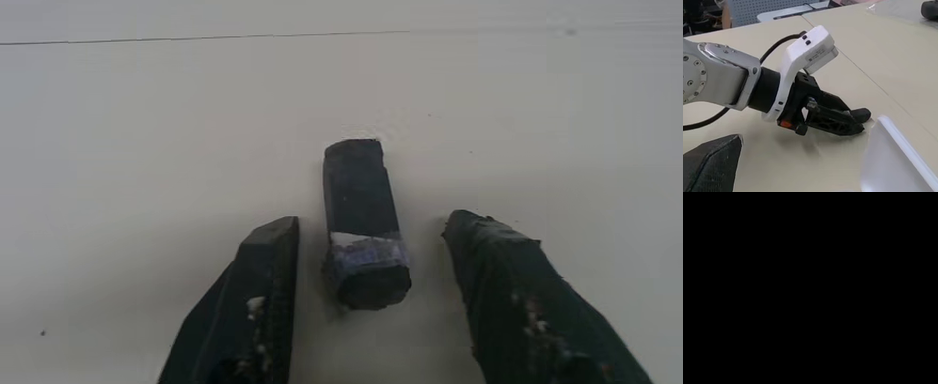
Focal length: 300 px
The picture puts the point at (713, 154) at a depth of 8 cm.
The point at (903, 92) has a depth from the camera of 44 cm.
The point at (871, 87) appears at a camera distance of 45 cm.
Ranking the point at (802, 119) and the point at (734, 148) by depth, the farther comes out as the point at (802, 119).
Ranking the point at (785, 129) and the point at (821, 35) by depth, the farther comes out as the point at (785, 129).
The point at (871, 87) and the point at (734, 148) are 38 cm apart.
